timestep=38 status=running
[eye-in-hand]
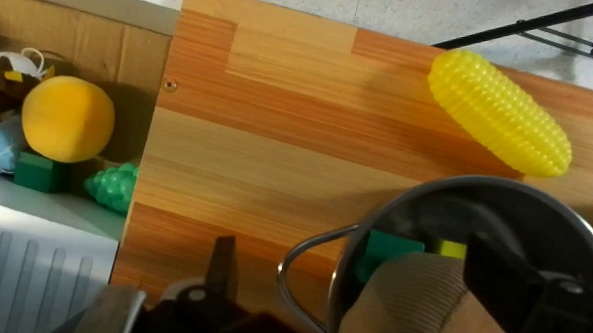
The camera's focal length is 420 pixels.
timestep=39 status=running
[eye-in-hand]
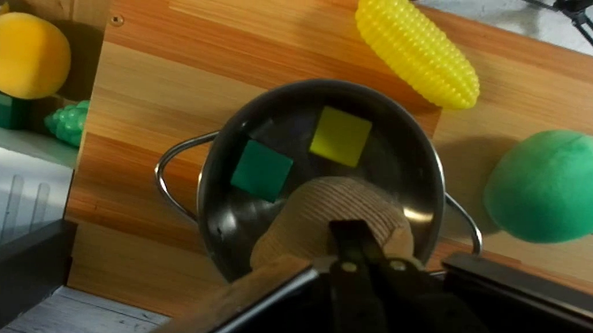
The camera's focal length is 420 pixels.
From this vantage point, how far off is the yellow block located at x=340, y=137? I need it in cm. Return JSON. {"answer_cm": 23.3}
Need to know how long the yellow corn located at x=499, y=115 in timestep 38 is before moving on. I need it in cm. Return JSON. {"answer_cm": 9.3}
